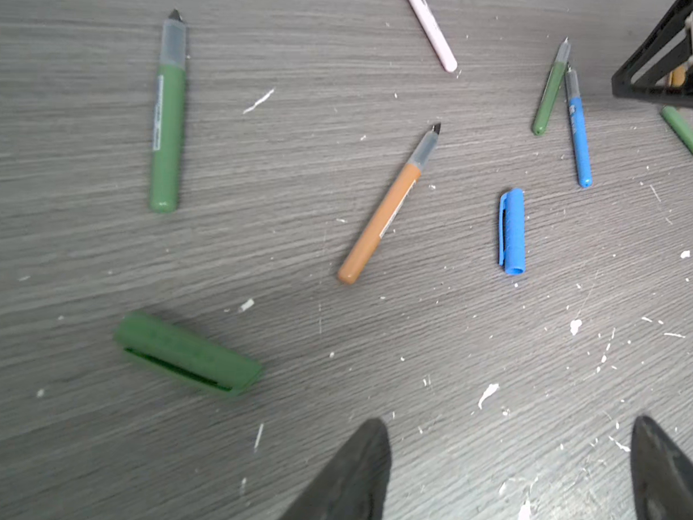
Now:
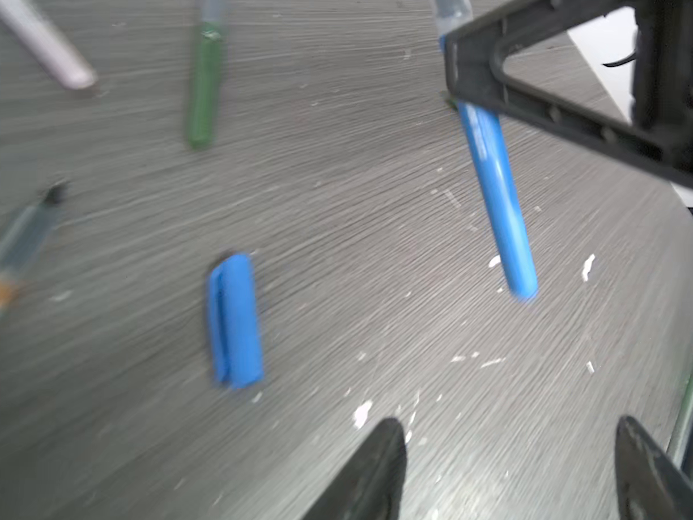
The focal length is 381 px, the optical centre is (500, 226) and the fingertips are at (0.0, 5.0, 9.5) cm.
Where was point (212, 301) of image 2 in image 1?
[500, 214]
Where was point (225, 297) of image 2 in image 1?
[508, 213]
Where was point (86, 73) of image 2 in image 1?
[454, 64]
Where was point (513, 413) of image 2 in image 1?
[687, 384]
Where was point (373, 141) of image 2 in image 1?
[601, 135]
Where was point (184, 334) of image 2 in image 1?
[484, 229]
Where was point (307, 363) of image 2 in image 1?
[545, 276]
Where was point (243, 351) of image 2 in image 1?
[515, 251]
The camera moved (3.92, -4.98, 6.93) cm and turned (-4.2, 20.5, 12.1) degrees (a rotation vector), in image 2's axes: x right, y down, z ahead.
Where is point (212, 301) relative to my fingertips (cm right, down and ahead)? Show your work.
Same point in image 1: (500, 214)
Lens distortion: small
With the camera's turn undone = (500, 214) rotated by (4.2, -20.5, -12.1) degrees = (352, 200)
Disparity in x = 352 − 212 = 140 px
Pixels from centre = 352 − 500 = -148 px
Depth = (focal length × move right − pixels from centre × move ahead) / disparity = (381 × 3.92 − (-148) × 6.93) / 140 = (1493.52 − (-1025.64)) / 140 = 2519.16 / 140 = 18.0 cm
Right of the camera ≈ -13.7 cm
Down from the camera ≈ 3.3 cm
From the fingertips = (right, down, depth) − fingertips = (-13.7, 3.3, 18.0) − (0.0, 5.0, 9.5) = (-13.7, -1.7, 8.5) cm
Would closing now pinch that exact spot? no
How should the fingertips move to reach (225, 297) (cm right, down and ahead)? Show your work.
Same point in image 1: (508, 213)
Lens distortion: small
With the camera's turn undone = (508, 213) rotated by (4.2, -20.5, -12.1) degrees = (361, 197)
Disparity in x = 361 − 225 = 136 px
Pixels from centre = 361 − 500 = -139 px
Depth = (focal length × move right − pixels from centre × move ahead) / disparity = (381 × 3.92 − (-139) × 6.93) / 136 = (1493.52 − (-963.27)) / 136 = 2456.79 / 136 = 18.1 cm
Right of the camera ≈ -13.2 cm
Down from the camera ≈ 3.2 cm
From the fingertips = (right, down, depth) − fingertips = (-13.2, 3.2, 18.1) − (0.0, 5.0, 9.5) = (-13.2, -1.8, 8.6) cm
Would closing now pinch that exact spot? no
